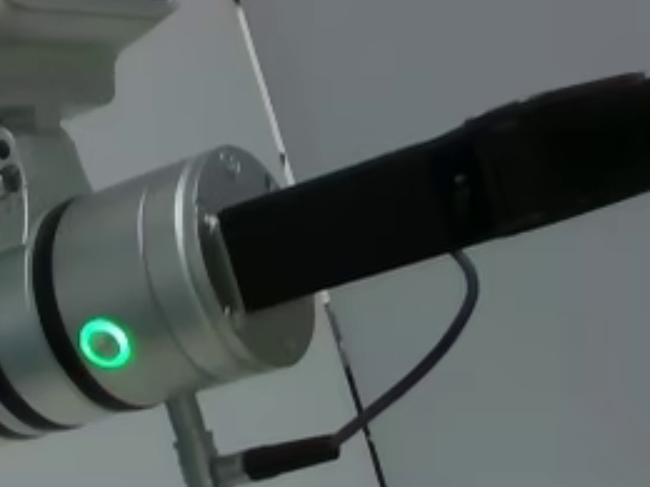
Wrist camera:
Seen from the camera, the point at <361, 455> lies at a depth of 975mm.
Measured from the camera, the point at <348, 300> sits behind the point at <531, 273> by 180mm.
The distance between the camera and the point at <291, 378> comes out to 961mm.
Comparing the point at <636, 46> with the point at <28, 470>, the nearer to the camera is the point at <636, 46>.
